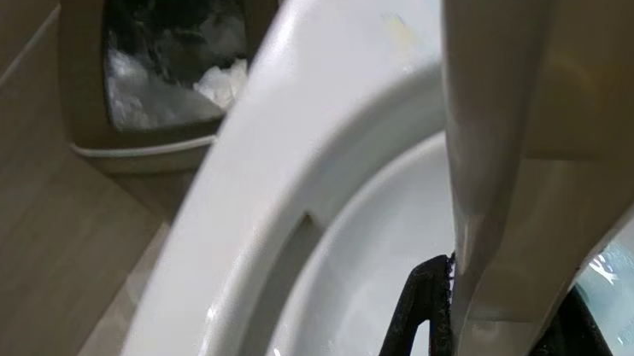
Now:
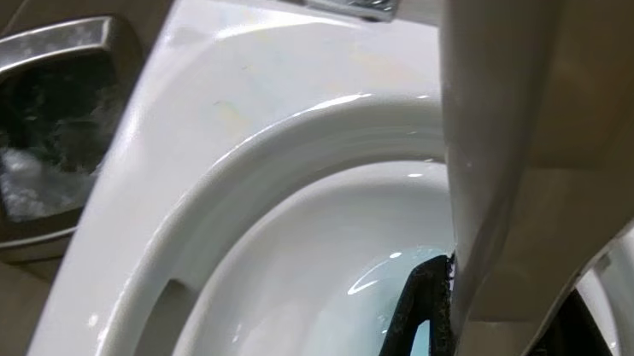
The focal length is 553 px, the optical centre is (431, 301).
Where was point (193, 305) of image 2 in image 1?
[315, 246]
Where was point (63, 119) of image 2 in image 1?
[170, 29]
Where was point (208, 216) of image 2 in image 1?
[355, 145]
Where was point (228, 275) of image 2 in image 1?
[355, 216]
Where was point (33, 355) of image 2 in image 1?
[154, 275]
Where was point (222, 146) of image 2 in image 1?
[385, 66]
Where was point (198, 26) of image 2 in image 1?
out of view
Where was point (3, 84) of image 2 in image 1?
out of view
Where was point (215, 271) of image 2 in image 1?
[344, 210]
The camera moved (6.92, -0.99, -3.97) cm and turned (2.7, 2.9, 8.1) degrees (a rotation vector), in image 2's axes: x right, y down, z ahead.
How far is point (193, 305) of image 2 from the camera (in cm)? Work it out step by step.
In image 1: (315, 246)
Lens distortion: small
Corrected for the turn = (315, 246) rotated by (-2.7, -2.9, -8.1) degrees = (281, 291)
Parallax in x = 281 - 193 = 88 px
Pixels from centre = 281 - 431 = -150 px
Depth = (focal length * move right - pixels from centre * move ahead) / parallax = (553 * 6.92 - (-150) * (-3.97)) / 88 = (3826.76 - 595.5) / 88 = 3231.26 / 88 = 36.7 cm
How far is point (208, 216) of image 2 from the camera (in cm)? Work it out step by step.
In image 1: (355, 145)
Lens distortion: small
Corrected for the turn = (355, 145) rotated by (-2.7, -2.9, -8.1) degrees = (308, 186)
Parallax in x = 308 - 208 = 100 px
Pixels from centre = 308 - 431 = -123 px
Depth = (focal length * move right - pixels from centre * move ahead) / parallax = (553 * 6.92 - (-123) * (-3.97)) / 100 = (3826.76 - 488.31) / 100 = 3338.45 / 100 = 33.4 cm
